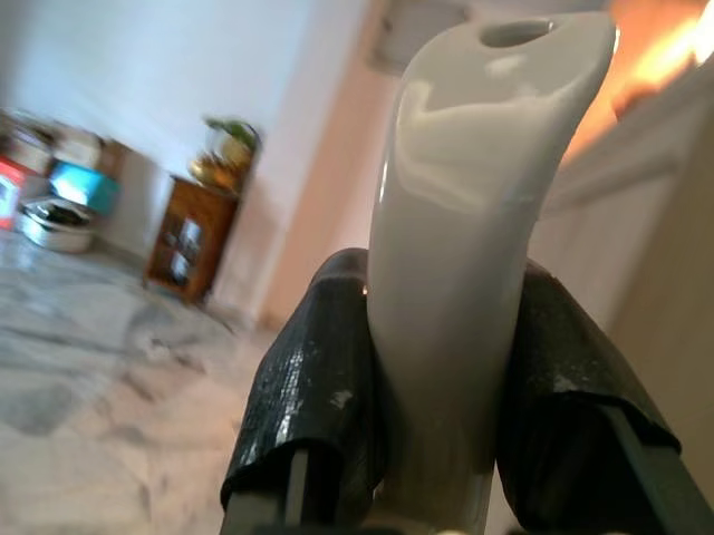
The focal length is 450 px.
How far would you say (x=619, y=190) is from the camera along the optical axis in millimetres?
920

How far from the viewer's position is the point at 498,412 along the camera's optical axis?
0.215 ft

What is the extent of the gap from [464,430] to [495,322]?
18mm

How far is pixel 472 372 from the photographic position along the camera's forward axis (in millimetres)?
61

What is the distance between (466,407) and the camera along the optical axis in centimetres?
6.4

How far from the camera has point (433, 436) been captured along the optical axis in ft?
0.213

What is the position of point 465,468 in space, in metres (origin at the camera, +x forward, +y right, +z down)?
(0.068, 0.016, 0.031)

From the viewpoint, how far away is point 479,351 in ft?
0.197

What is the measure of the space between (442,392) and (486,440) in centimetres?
1.3

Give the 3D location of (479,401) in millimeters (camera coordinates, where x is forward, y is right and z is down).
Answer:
(64, 17, 20)

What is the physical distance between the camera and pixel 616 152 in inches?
36.68

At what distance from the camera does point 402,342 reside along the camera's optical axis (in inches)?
2.38

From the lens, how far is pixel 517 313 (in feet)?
0.203

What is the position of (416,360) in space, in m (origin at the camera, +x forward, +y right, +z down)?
(0.060, 0.008, 0.013)
